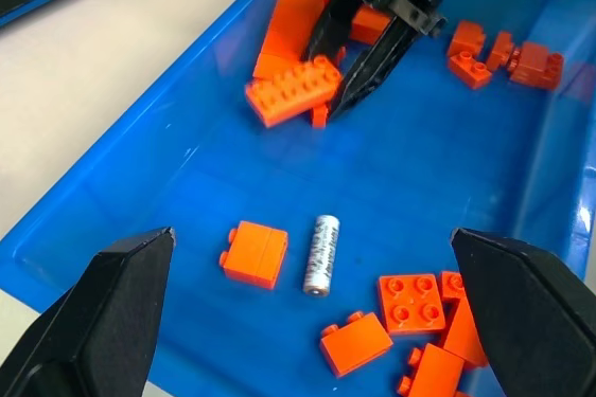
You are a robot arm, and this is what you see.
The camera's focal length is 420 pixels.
camera range to the battery at (319, 254) (centimeters)	22
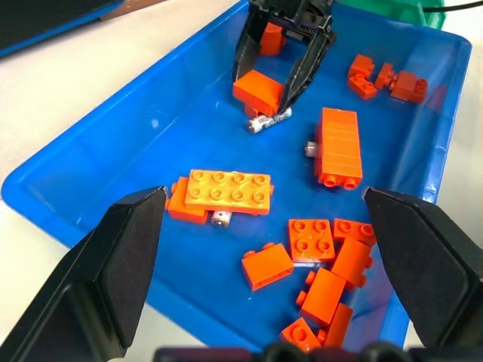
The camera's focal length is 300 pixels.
camera range to the flat two-row orange plate at (226, 191) (centimeters)	21
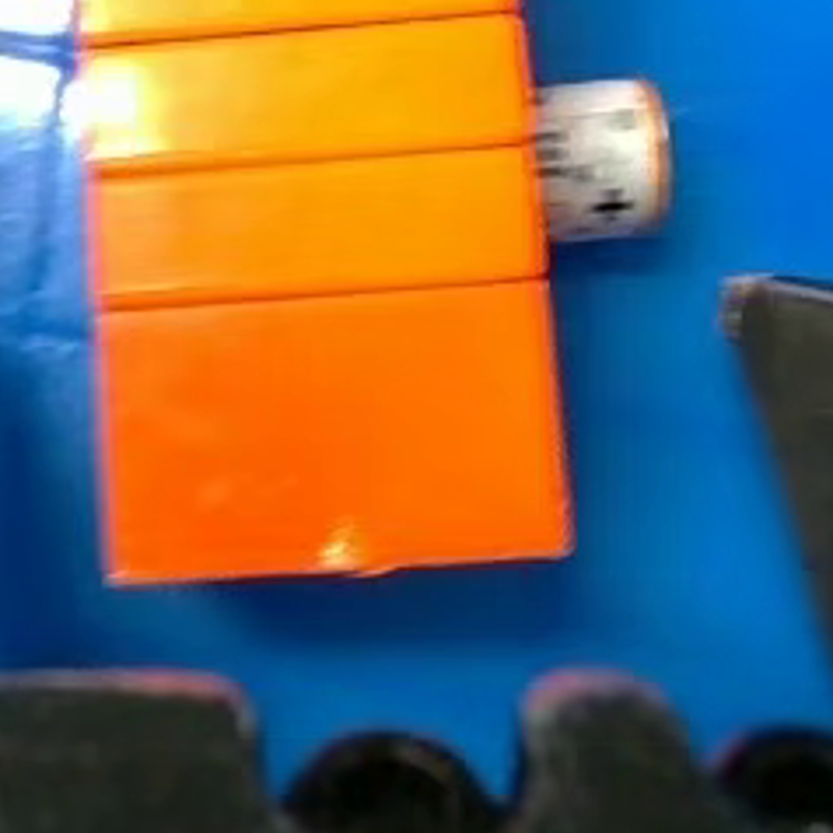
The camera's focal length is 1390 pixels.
camera range to the long orange brick at (299, 43) (centimeters)	9
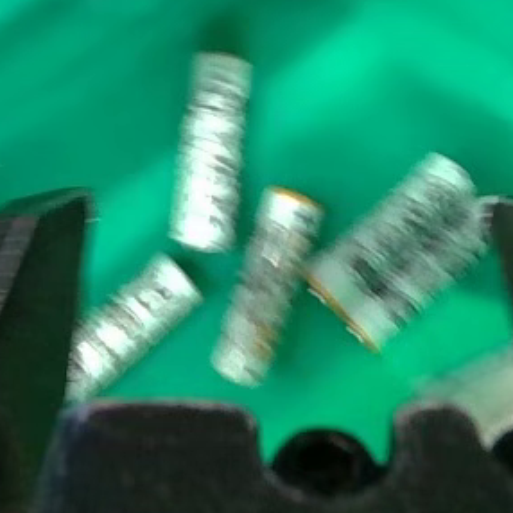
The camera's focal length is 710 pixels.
camera range to the batteries at (268, 282) (centimeters)	17
